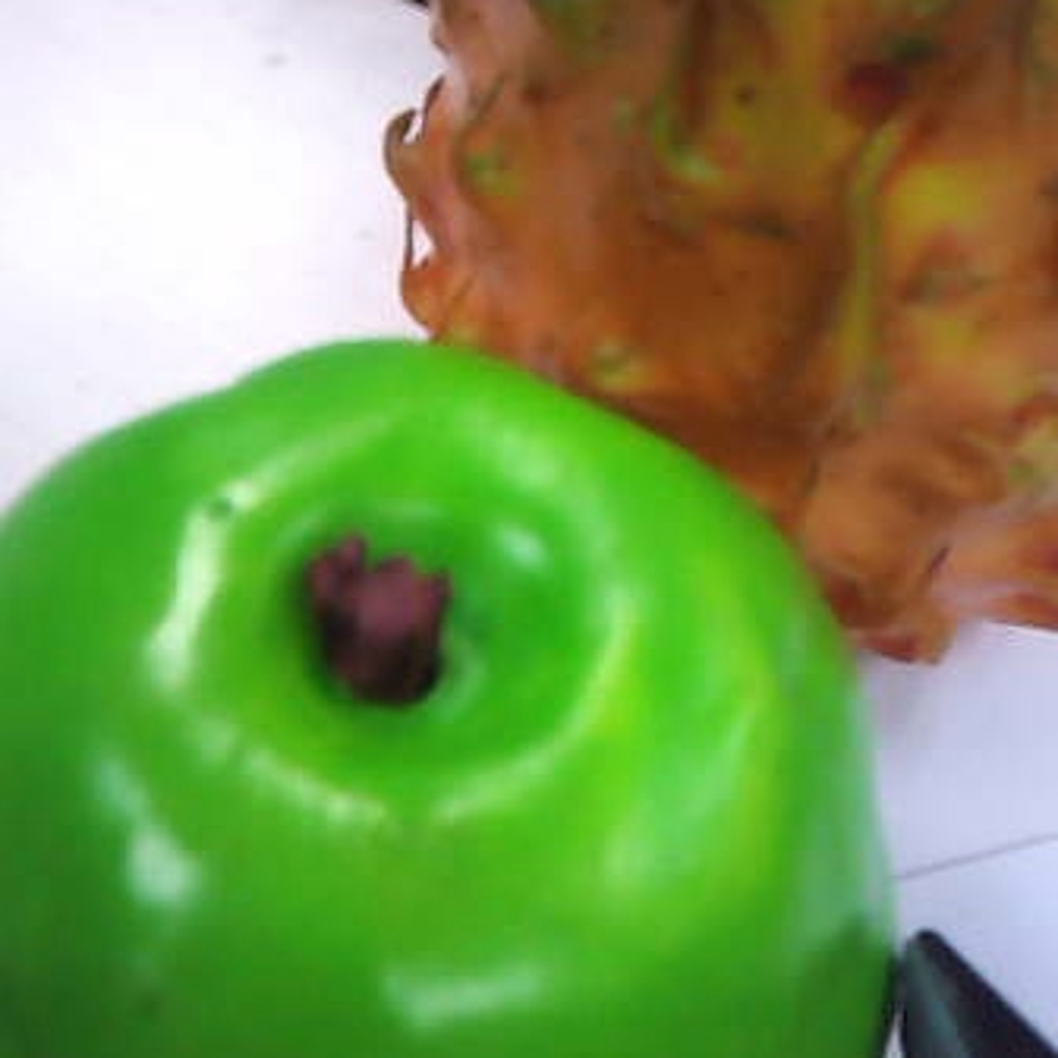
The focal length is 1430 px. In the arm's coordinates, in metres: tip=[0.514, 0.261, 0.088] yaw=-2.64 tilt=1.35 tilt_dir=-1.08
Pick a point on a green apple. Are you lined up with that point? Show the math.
Green apple: pixel (363, 839)
Spot straight below the gripper: (337, 949)
Offset right in the image ~ 0.002 m
Offset up in the image ~ -0.005 m (as if seen from straight overhead; perspective puts the point's pixel above the landing spot)
Image right, in the arm's axes = (cos(yaw), sin(yaw)) = (cos(-2.64), sin(-2.64)) = (-0.877, -0.481)
Image up, in the arm's axes = (-sin(yaw), cos(yaw)) = (0.481, -0.877)
Move = offset right * image right + offset up * image up = 0.002 * (-0.877, -0.481) + (-0.005) * (0.481, -0.877) = (-0.004, 0.003) m
Target = tip + move = (0.514, 0.261) + (-0.004, 0.003) = (0.510, 0.264) m
Distance to move = sqrt((-0.004)**2 + 0.003**2) = 0.005 m
Lined up (within 0.02 m)? 0.005 < 0.02, so yes
